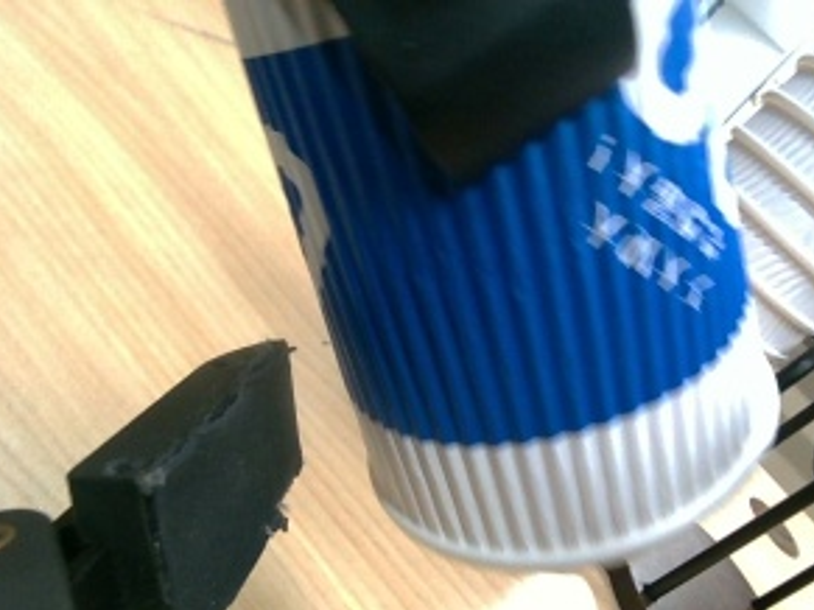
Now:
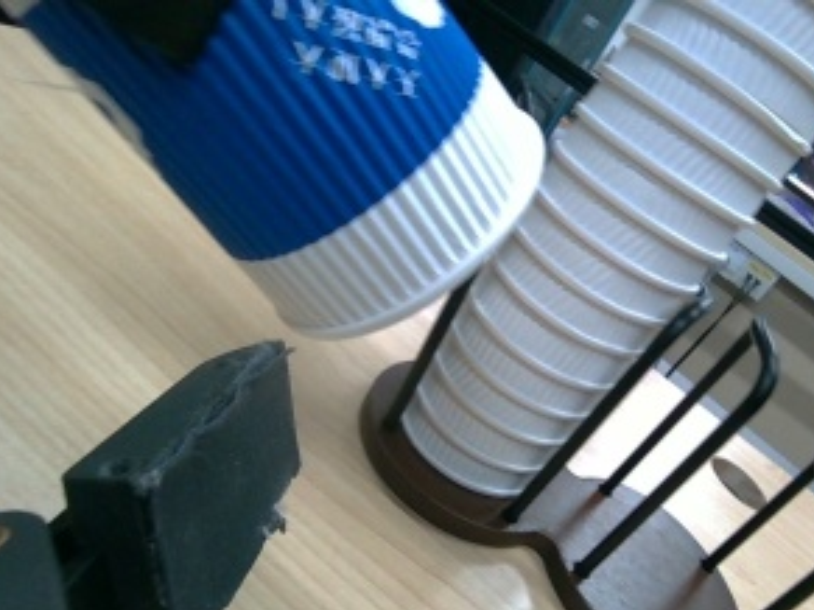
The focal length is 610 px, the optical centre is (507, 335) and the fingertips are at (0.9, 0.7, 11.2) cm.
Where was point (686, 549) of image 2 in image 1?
[739, 590]
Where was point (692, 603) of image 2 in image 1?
out of view
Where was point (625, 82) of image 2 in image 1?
[804, 115]
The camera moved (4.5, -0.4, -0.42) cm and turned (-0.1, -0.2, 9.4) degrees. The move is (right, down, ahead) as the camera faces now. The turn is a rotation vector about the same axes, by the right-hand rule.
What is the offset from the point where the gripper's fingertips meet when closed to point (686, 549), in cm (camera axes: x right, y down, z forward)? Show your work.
In image 1: (739, 590)
Lens distortion: small
Corrected for the turn = (739, 590) rotated by (0.1, 0.2, -9.4) degrees = (780, 548)
Parallax in x = 780 - 686 = 94 px
Pixels from centre = 780 - 507 = 273 px
Depth = (focal length * move right - pixels from centre * move ahead) / parallax = (610 * 4.5 - 273 * (-0.42)) / 94 = (2745 - (-114.66)) / 94 = 2859.66 / 94 = 30.4 cm
Right of the camera: about 9.0 cm
Down from the camera: about 10.8 cm
From the fingertips = (right, down, depth) - fingertips = (9.0, 10.8, 30.4) - (0.9, 0.7, 11.2) = (8.1, 10.1, 19.2) cm
Between the fingers? no
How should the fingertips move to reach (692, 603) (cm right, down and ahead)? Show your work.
In image 1: out of view, so can't triangulate
Estimated depth: about 27.7 cm
Right of the camera: about 8.5 cm
Down from the camera: about 12.3 cm
From the fingertips = (right, down, depth) - fingertips = (8.5, 12.3, 27.7) - (0.9, 0.7, 11.2) = (7.6, 11.6, 16.5) cm
Between the fingers? no
